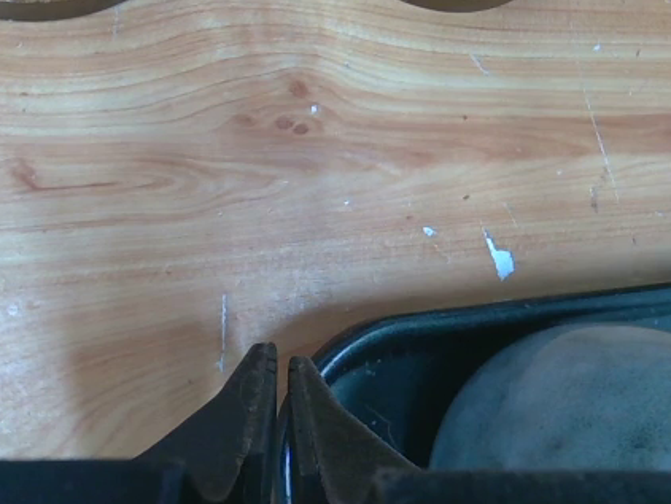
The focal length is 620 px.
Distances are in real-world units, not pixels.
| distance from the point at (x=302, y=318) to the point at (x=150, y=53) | 0.084 m |
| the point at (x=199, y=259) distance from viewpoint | 0.170 m |
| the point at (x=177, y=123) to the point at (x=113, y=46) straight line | 0.025 m |
